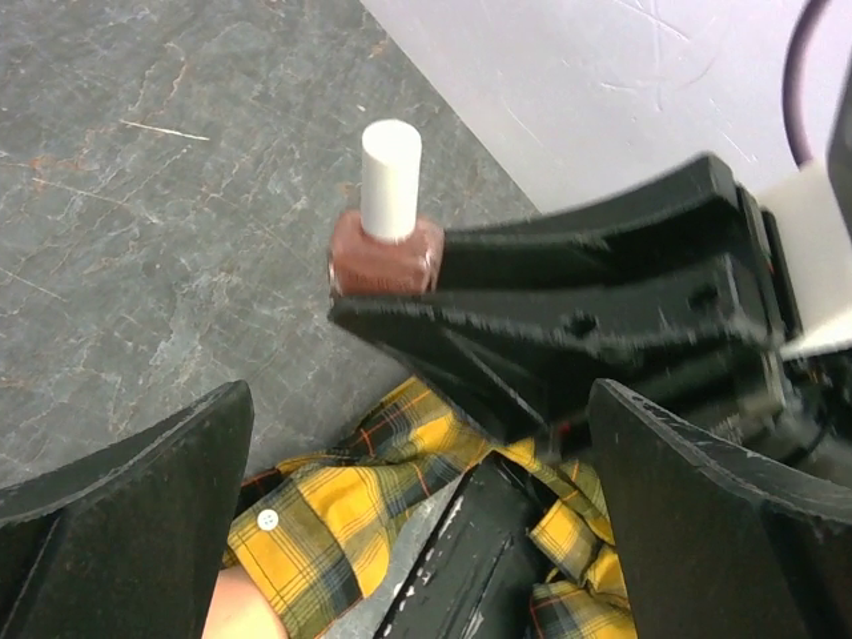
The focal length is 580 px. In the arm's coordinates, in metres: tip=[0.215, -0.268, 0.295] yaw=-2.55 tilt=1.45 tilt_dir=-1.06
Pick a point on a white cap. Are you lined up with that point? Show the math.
White cap: at (389, 140)
Where the gripper would land, going straight down: (160, 552)
Offset right in the image ≈ -0.026 m (as if seen from straight overhead; perspective puts the point's pixel right of the landing spot)
Offset up in the image ≈ 0.055 m
Image right, in the arm's axes = (cos(yaw), sin(yaw)) = (cos(-2.55), sin(-2.55)) = (-0.830, -0.558)
Image up, in the arm's axes = (-sin(yaw), cos(yaw)) = (0.558, -0.830)
Move = offset right × image right + offset up × image up = -0.026 × (-0.830, -0.558) + 0.055 × (0.558, -0.830) = (0.052, -0.031) m
Target = tip + move = (0.215, -0.268) + (0.052, -0.031) = (0.267, -0.299) m
Distance to move = √(0.052² + (-0.031)²) = 0.061 m
Lined up (within 0.02 m)? 0.061 ≥ 0.02, so no
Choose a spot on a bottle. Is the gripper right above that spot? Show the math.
Bottle: at (385, 245)
Where the gripper would land, going straight down: (160, 552)
Offset right in the image ≈ -0.010 m (as if seen from straight overhead; perspective puts the point's pixel right of the landing spot)
Offset up in the image ≈ 0.046 m
Image right, in the arm's axes = (cos(yaw), sin(yaw)) = (cos(-2.55), sin(-2.55)) = (-0.830, -0.558)
Image up, in the arm's axes = (-sin(yaw), cos(yaw)) = (0.558, -0.830)
Move = offset right × image right + offset up × image up = -0.010 × (-0.830, -0.558) + 0.046 × (0.558, -0.830) = (0.034, -0.033) m
Target = tip + move = (0.215, -0.268) + (0.034, -0.033) = (0.249, -0.301) m
Distance to move = √(0.034² + (-0.033)²) = 0.047 m
Lined up (within 0.02 m)? 0.047 ≥ 0.02, so no
